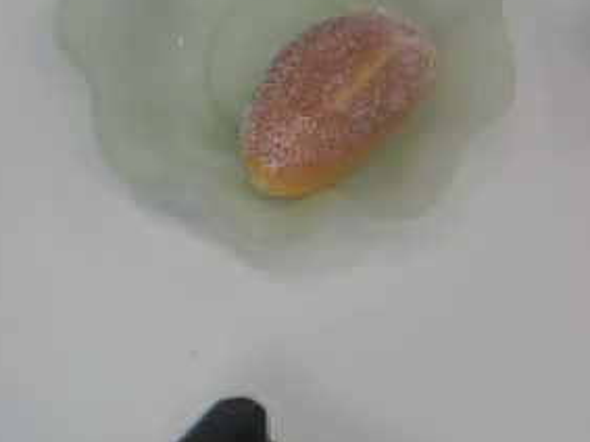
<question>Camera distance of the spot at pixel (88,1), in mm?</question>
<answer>about 498 mm</answer>
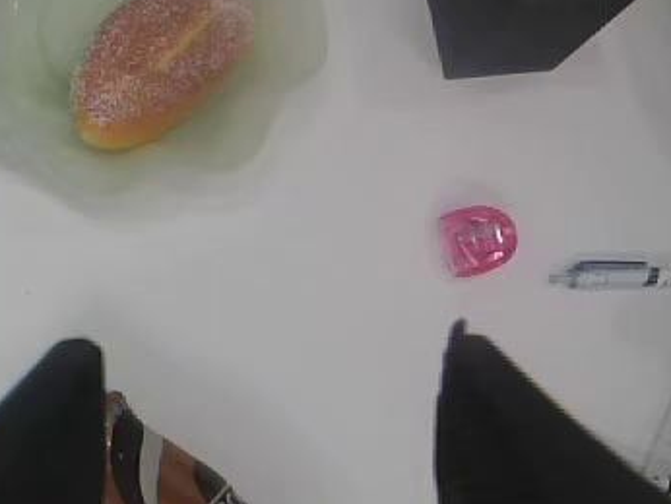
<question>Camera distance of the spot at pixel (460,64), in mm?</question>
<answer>about 546 mm</answer>
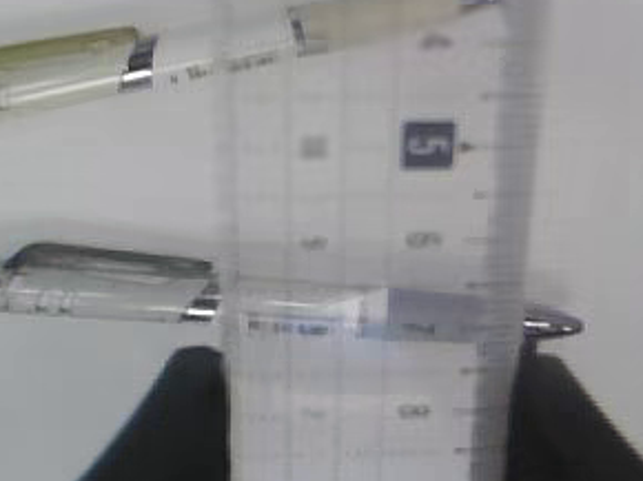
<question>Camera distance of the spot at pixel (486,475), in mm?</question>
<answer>about 112 mm</answer>
